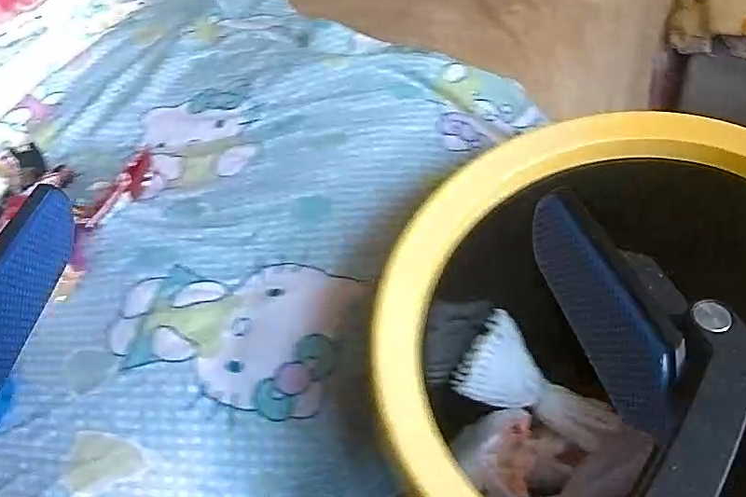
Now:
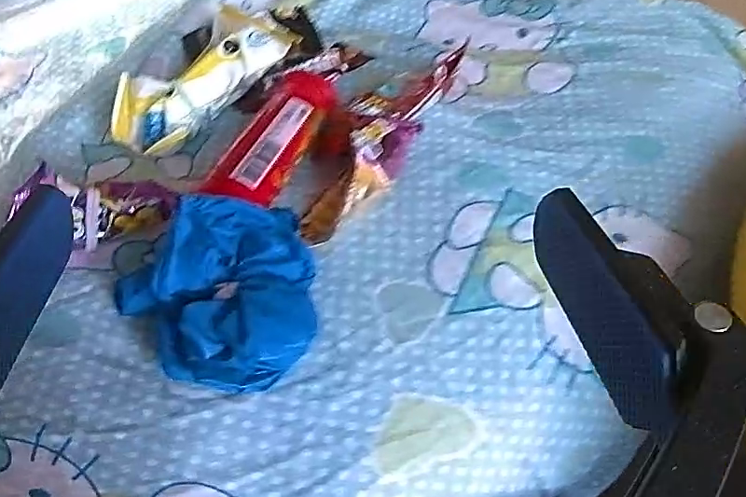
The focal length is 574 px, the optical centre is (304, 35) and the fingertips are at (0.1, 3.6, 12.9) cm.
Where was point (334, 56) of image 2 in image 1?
[54, 178]
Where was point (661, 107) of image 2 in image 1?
[338, 165]
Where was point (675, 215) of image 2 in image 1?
[342, 263]
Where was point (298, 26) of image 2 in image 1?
[30, 158]
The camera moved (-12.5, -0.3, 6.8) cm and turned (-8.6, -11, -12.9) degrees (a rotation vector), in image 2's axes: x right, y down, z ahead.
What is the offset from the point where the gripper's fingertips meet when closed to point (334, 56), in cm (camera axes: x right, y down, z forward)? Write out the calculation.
In image 1: (54, 178)
Lens distortion: too large to triangulate
Depth by eye: about 31.6 cm
Right of the camera = (x - centre x) * depth / focal length = (334 - 304) * 31.6 / 574 = 1.7 cm
Down from the camera = (y - centre y) * depth / focal length = (56 - 35) * 31.6 / 574 = 1.2 cm
From the fingertips = (right, down, depth) - fingertips = (1.7, 1.2, 31.6) - (0.1, 3.6, 12.9) = (1.6, -2.4, 18.7) cm
If I closed now, would that point be between the fingertips? no
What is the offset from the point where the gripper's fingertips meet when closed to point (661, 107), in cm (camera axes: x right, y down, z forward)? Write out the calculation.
In image 1: (338, 165)
Lens distortion: too large to triangulate
Depth by eye: about 27.2 cm
Right of the camera: about 19.9 cm
Down from the camera: about 4.0 cm
From the fingertips = (right, down, depth) - fingertips = (19.9, 4.0, 27.2) - (0.1, 3.6, 12.9) = (19.8, 0.4, 14.3) cm
If I closed now, would that point be between the fingertips? no
